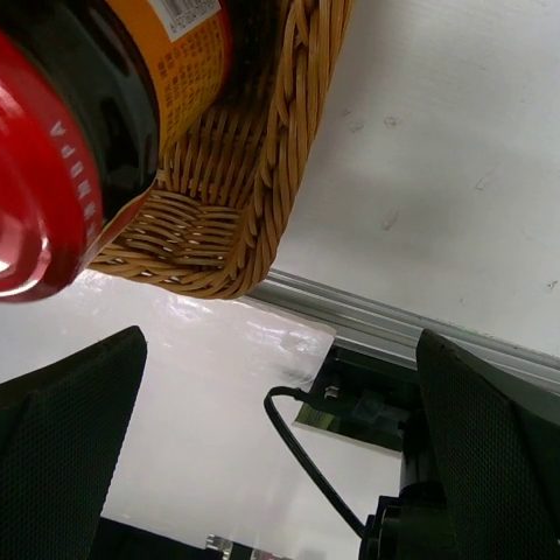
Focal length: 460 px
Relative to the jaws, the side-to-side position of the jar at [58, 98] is 3.1 centimetres left.
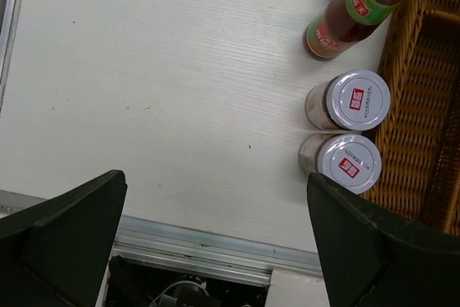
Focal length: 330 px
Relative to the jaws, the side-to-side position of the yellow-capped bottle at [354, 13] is 11.4 centimetres right.
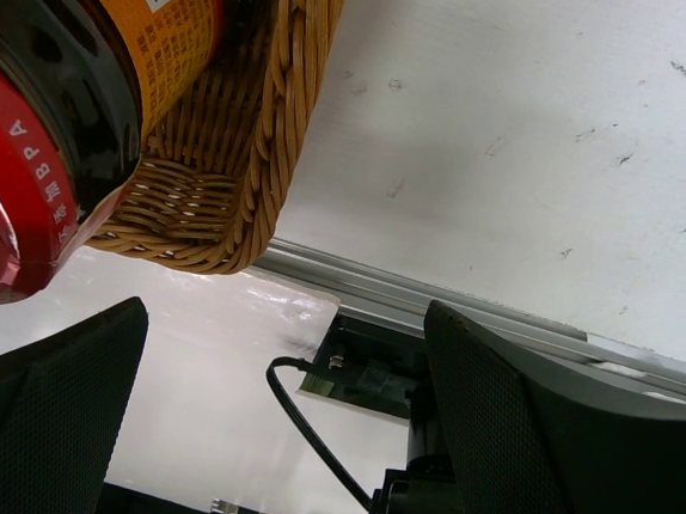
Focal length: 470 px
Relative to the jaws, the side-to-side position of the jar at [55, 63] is 3.2 centimetres left.
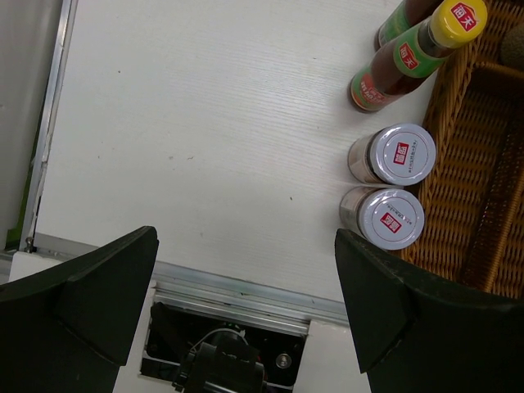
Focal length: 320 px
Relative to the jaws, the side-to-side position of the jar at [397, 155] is 14.1 centimetres right.
